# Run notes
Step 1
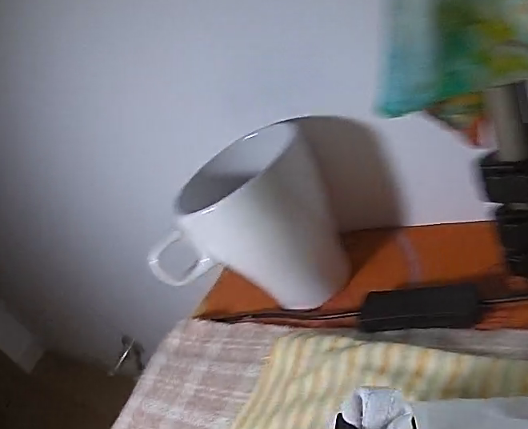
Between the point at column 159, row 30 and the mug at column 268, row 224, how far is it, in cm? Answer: 15.2cm
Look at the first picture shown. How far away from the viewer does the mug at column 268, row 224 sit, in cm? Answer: 26.2cm
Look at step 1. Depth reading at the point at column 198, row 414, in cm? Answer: 28.0cm
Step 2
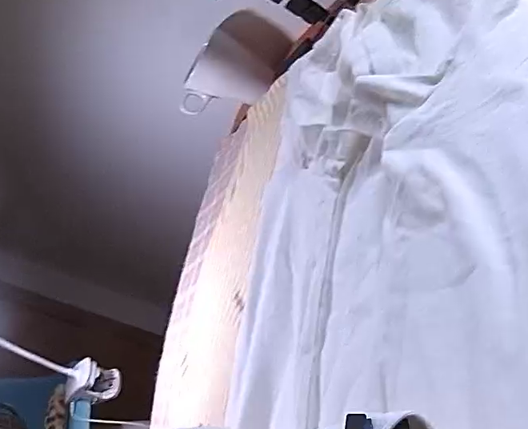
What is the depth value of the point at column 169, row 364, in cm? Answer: 51.5cm
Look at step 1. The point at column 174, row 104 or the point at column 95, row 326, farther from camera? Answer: The point at column 95, row 326
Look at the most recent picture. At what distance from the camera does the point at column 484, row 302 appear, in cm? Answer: 16.3cm
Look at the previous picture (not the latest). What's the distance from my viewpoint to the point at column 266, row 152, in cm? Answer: 30.8cm
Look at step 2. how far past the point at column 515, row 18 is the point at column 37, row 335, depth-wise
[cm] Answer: 135.4cm
